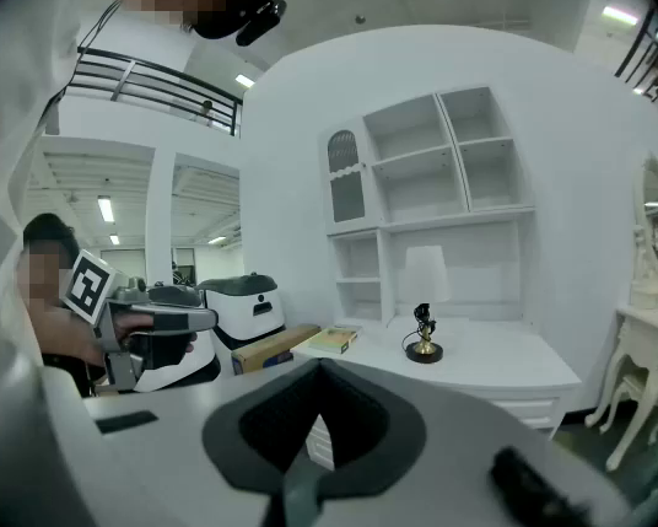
pixel of the lamp = column 422, row 337
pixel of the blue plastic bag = Not in frame.
pixel column 252, row 170 depth from viewpoint = 183.1 cm.
depth to pixel column 398, row 360 = 58.3 cm.
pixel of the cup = Cup not visible.
